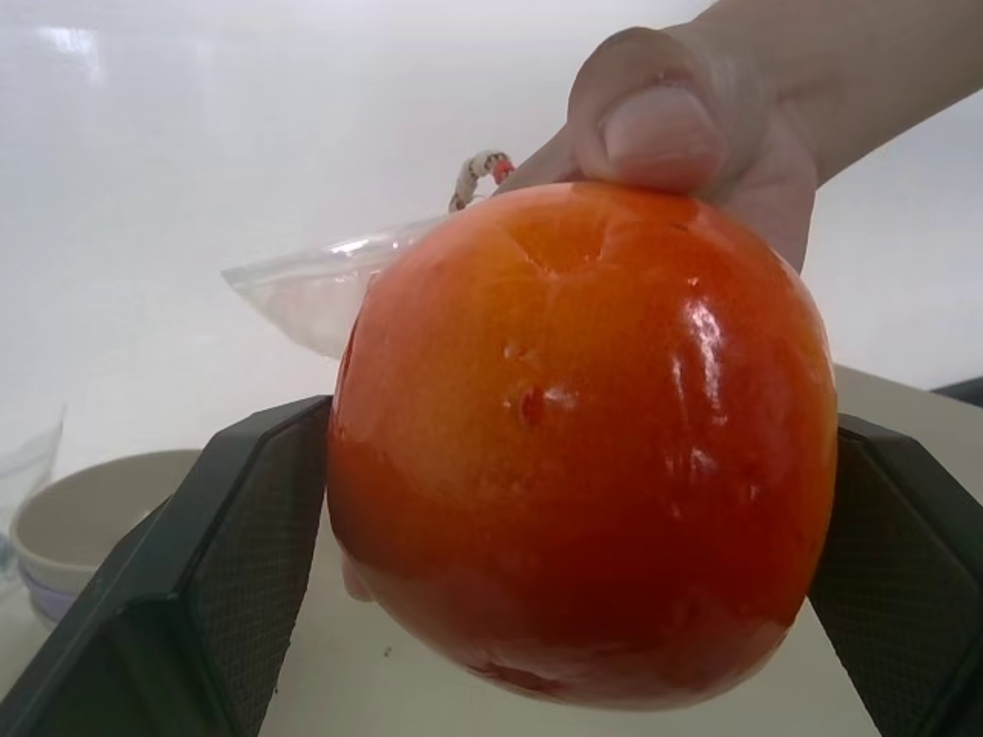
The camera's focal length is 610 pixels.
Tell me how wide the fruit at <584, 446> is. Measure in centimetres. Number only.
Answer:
6.3
